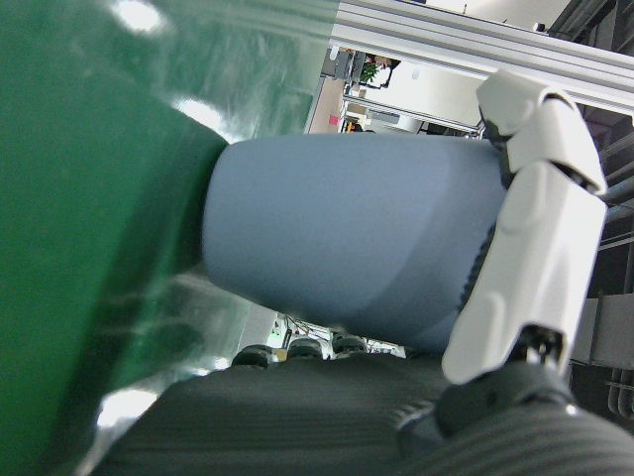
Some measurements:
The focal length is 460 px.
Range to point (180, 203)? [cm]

About 14.0 cm.

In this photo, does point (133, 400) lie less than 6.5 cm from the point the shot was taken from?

No.

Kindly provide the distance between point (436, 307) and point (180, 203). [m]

About 0.082 m.

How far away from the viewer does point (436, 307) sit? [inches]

About 5.3 in.

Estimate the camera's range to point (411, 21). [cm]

About 56.8 cm.

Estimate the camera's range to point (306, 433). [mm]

About 85 mm.

